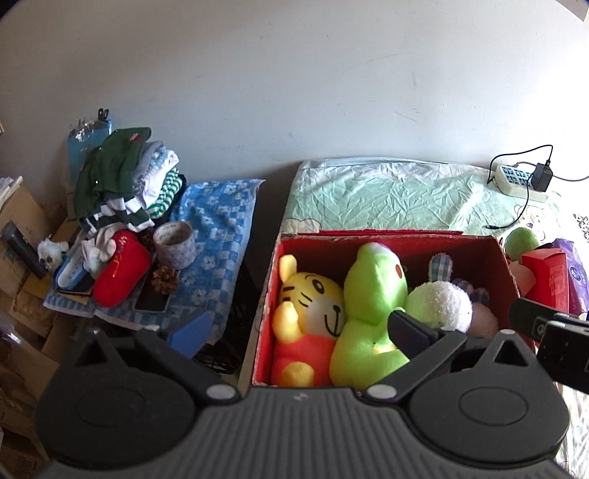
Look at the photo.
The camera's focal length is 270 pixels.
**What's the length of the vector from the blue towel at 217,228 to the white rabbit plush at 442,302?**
0.454 m

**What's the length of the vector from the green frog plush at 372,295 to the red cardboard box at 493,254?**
0.183 m

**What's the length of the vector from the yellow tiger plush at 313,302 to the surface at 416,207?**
0.350 m

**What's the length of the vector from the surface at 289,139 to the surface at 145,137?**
0.347 m

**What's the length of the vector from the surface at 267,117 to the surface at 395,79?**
0.312 m

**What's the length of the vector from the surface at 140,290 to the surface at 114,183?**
0.218 m

